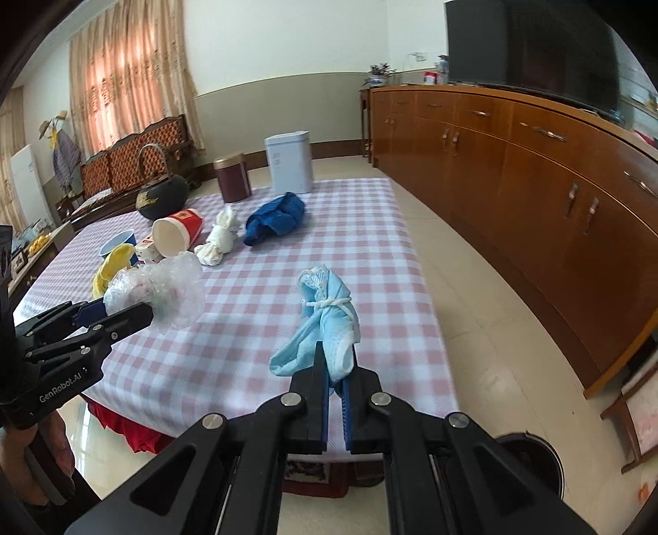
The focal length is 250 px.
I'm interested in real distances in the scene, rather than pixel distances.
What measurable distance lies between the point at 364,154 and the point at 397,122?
1038 millimetres

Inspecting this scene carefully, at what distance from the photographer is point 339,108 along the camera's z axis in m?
2.139

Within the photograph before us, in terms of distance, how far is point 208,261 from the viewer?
309 millimetres

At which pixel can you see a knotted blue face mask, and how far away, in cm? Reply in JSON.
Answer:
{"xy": [325, 321], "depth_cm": 12.1}

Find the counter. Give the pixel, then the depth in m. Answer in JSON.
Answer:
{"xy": [370, 214], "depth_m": 0.389}

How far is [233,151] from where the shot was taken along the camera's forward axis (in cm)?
225.3

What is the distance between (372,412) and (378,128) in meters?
2.218

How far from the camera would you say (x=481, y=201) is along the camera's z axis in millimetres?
934

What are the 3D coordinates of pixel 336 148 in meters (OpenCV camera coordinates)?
(0.047, -1.454, 2.453)

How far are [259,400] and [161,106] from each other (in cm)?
298.0

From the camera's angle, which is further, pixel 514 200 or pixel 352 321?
pixel 514 200

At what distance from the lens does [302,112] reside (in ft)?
6.942

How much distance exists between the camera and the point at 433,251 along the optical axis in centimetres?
107.8

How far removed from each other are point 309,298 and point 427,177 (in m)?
1.472

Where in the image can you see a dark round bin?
(531, 461)

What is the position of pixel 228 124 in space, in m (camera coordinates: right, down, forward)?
(-1.054, -1.622, 2.045)

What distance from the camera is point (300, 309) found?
24.4 centimetres

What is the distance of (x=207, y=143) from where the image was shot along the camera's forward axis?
2120 mm

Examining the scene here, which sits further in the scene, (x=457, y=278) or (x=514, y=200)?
(x=457, y=278)
